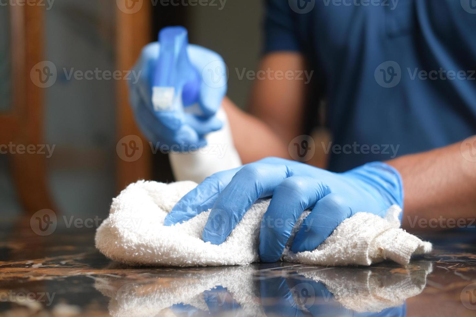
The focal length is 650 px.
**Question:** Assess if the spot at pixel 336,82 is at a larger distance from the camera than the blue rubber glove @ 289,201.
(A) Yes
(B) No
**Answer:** A

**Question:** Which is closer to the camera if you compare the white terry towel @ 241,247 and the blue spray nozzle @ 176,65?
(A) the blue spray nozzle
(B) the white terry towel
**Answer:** B

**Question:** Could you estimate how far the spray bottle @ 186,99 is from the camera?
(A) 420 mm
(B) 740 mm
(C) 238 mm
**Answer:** B

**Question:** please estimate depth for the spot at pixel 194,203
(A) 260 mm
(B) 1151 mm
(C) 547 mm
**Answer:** C

